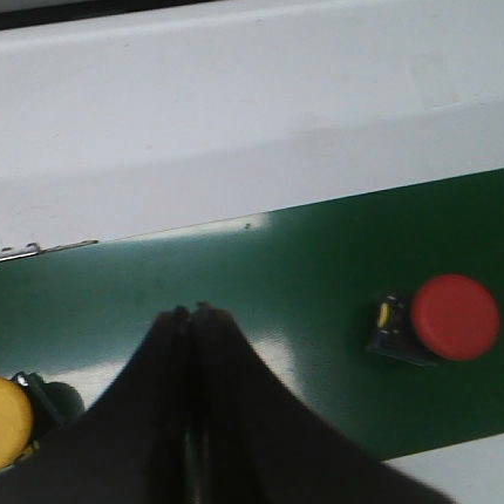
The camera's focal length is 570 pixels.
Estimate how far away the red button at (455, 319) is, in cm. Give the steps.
True size ≈ 3.9 cm
Edges: (455, 274), (455, 359)
Size in the image = 359 − 274 = 85 px
Distance from the camera = focal length × true size ÷ size in the image = 570 × 3.9 ÷ 85 = 26.2 cm
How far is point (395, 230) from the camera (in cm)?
33.6
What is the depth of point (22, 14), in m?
0.46
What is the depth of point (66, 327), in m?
0.32
